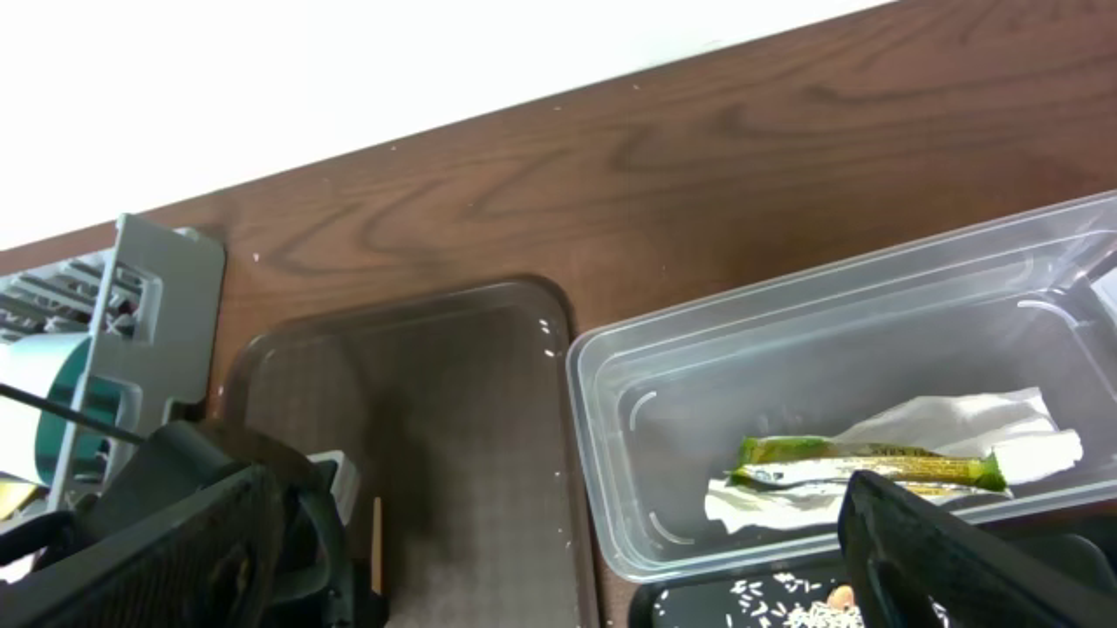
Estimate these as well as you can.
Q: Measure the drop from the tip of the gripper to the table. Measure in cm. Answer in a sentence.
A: The drop is 29.5 centimeters.
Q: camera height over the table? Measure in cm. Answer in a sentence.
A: It's 39.3 centimeters up.
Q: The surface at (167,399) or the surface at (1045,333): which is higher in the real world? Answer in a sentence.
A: The surface at (167,399) is higher.
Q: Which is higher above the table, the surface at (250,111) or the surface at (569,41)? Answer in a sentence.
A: The surface at (250,111) is higher.
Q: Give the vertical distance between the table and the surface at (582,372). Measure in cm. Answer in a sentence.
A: It's 8.3 centimeters up.
